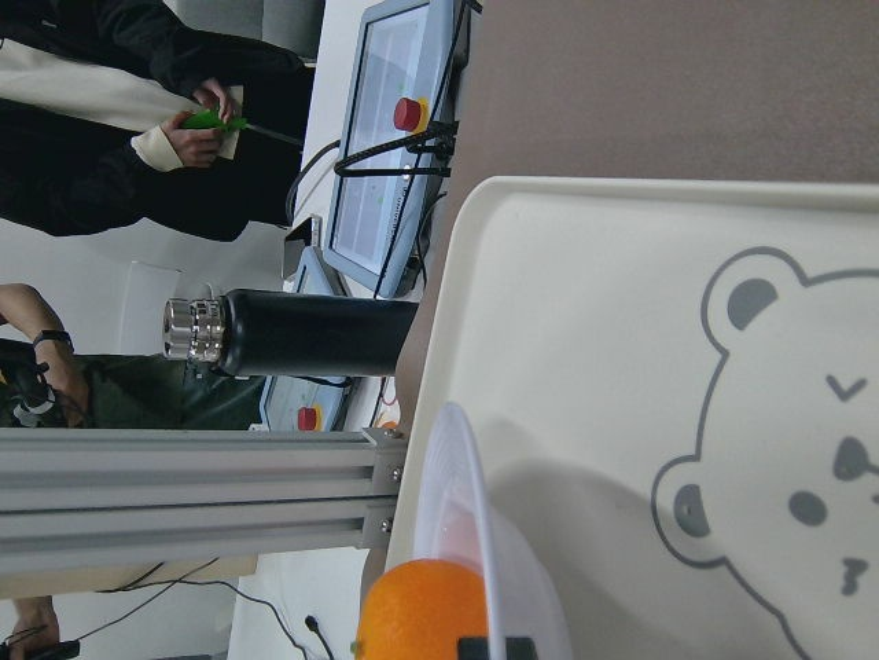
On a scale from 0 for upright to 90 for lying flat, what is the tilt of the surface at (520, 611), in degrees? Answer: 14 deg
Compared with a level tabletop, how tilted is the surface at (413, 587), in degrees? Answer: 59 deg
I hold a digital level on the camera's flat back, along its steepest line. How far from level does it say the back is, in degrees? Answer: 59 deg
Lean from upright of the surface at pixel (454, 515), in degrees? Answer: 75 deg
